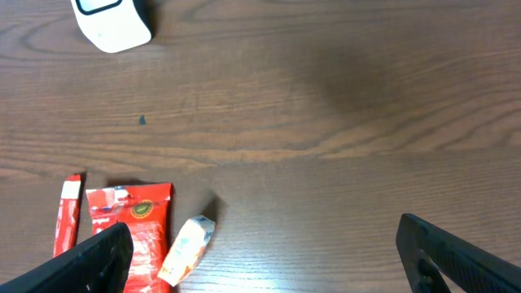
A box must be placed so both the small orange-and-white packet at pixel [192, 239] and the red packet at pixel [69, 202] are to its right in the image. Which one should it sit just beside, the small orange-and-white packet at pixel [192, 239] or the red packet at pixel [69, 202]?
a: the red packet b: the small orange-and-white packet
Answer:
a
Which direction, right or left in the image, do you nudge the small orange-and-white packet at pixel [192, 239] to move it nearer the red packet at pixel [69, 202]?
a: left b: right
Answer:
a
